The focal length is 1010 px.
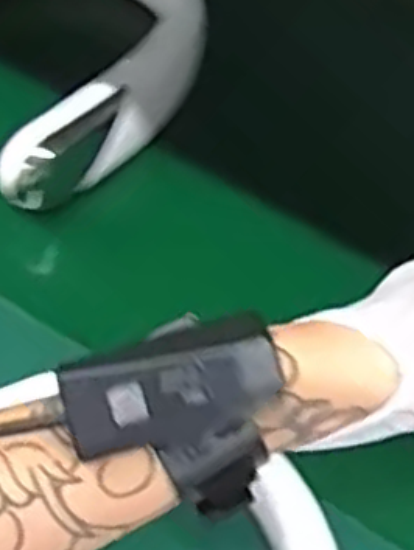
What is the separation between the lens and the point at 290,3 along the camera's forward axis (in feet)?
2.312

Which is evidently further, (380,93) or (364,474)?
(380,93)

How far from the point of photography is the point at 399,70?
707mm

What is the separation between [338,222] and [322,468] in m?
0.249

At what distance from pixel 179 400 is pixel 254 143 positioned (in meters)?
0.425

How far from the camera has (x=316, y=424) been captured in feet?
1.244

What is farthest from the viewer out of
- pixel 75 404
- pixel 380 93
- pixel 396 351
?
pixel 380 93

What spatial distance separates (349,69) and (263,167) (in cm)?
9.1

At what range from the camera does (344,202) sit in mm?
735

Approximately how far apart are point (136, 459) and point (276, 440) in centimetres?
5.6

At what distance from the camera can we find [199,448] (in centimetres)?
35.3

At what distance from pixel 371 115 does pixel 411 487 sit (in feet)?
0.945

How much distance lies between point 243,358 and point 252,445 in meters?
0.063

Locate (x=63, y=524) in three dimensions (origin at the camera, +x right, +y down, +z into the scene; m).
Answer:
(-0.049, 0.085, 0.344)

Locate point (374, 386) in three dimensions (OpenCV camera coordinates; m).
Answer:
(0.062, 0.041, 0.372)

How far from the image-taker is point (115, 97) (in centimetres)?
54.8

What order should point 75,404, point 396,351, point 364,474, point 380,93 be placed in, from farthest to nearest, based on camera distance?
point 380,93
point 364,474
point 396,351
point 75,404

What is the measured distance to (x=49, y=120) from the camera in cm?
53.7

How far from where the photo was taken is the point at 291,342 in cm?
36.8

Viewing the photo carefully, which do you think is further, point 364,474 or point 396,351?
point 364,474

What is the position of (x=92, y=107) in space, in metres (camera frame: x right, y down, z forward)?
(-0.062, -0.090, 0.542)

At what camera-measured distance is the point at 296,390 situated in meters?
0.363
